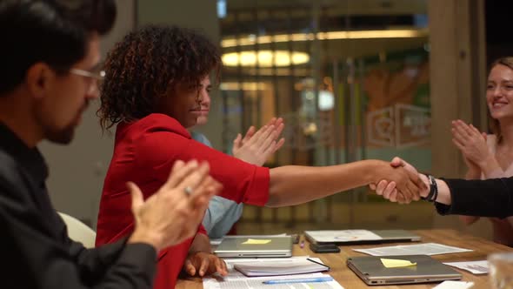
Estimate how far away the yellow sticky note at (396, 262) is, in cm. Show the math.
Opposite edges: (381, 262), (416, 264)
Actual size across the view ≈ 11.4 cm
Size in the image = √((416 - 381)² + (264 - 262)²) = 35 px
Focal length ≈ 520 px
Depth = focal length · actual size / size in the image = 520 · 11.4 / 35 = 169.4 cm
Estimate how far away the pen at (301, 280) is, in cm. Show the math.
Opposite edges: (262, 283), (332, 278)
Actual size across the view ≈ 21.5 cm
Size in the image = √((332 - 262)² + (283 - 278)²) = 70 px
Depth = focal length · actual size / size in the image = 520 · 21.5 / 70 = 159.7 cm
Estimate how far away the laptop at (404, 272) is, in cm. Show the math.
Opposite edges: (352, 271), (455, 269)
Actual size across the view ≈ 31.3 cm
Size in the image = √((455 - 352)² + (271 - 269)²) = 103 px
Depth = focal length · actual size / size in the image = 520 · 31.3 / 103 = 158.0 cm
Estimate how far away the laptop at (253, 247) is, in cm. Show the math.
Opposite edges: (213, 247), (292, 246)
Actual size across the view ≈ 31.1 cm
Size in the image = √((292 - 213)² + (247 - 246)²) = 79 px
Depth = focal length · actual size / size in the image = 520 · 31.1 / 79 = 204.7 cm
